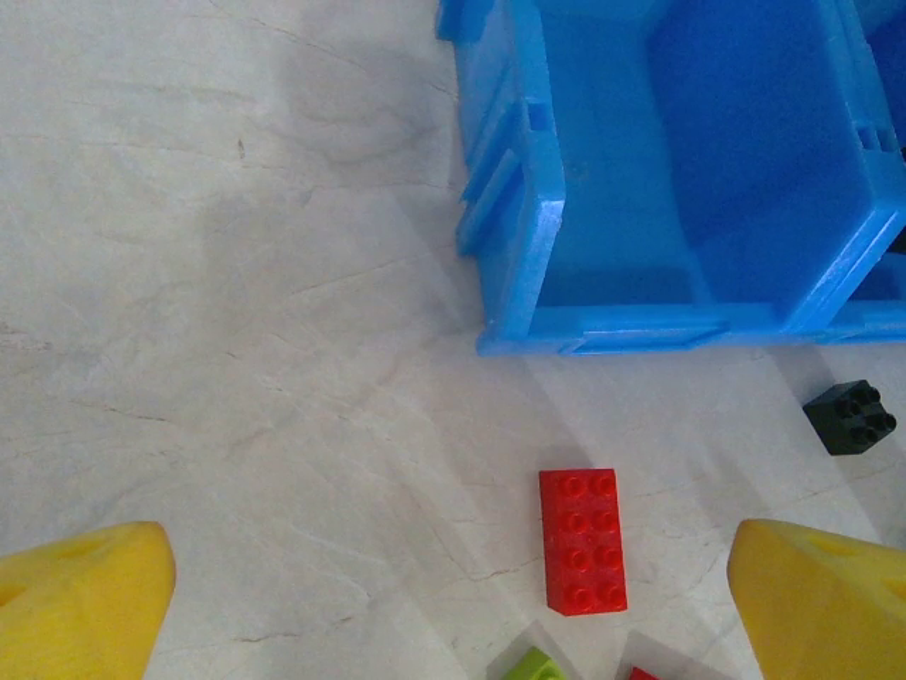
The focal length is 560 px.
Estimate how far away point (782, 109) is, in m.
0.254
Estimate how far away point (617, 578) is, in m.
0.251
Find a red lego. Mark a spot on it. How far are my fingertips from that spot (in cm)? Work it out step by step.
Where the fingertips would meet: at (449, 552), depth ≈ 9.3 cm
Red lego: at (581, 510), depth ≈ 25.6 cm
Forward = object depth - fingertip depth = 25.6 - 9.3 = 16.3 cm
Right of the fingertips ≈ 6.2 cm
Down from the fingertips ≈ 4.3 cm
Straight-line distance = sqrt(forward^2 + right^2 + down^2) = sqrt(16.3^2 + 6.2^2 + 4.3^2) = 18.0 cm
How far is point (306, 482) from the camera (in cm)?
25.1
